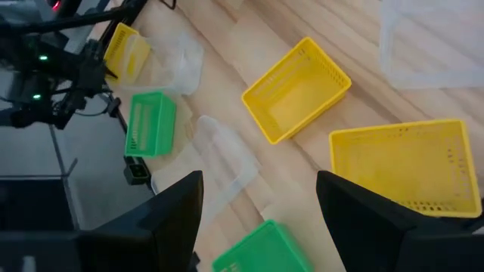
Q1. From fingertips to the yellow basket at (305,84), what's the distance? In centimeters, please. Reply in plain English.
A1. From the end effector fingertips to the yellow basket at (305,84) it is 36.8 centimeters.

